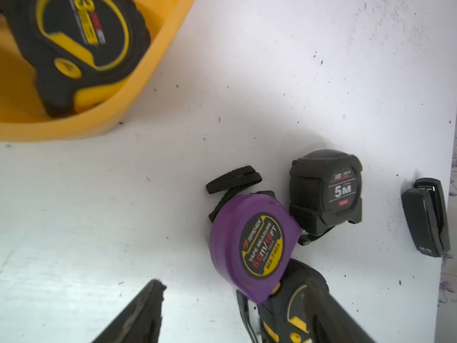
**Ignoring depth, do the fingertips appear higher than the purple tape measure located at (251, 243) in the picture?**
no

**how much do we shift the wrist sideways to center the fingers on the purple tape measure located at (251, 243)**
1.5 cm to the right

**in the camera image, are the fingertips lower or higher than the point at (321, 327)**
higher

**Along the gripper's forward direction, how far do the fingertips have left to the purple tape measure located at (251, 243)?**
~4.6 cm

